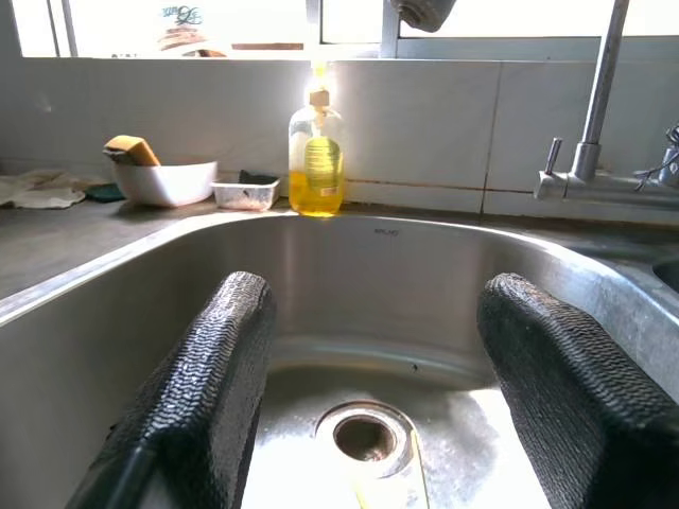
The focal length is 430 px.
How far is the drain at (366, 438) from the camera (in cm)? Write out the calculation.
Actual size ≈ 6.4 cm
Edge pixels: (334, 438), (395, 438)
Size in the image = 395 − 334 = 61 px
Depth = focal length × actual size / size in the image = 430 × 6.4 / 61 = 45.1 cm
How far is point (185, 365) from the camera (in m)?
0.063
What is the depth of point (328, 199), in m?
0.538
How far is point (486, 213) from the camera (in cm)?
55.9
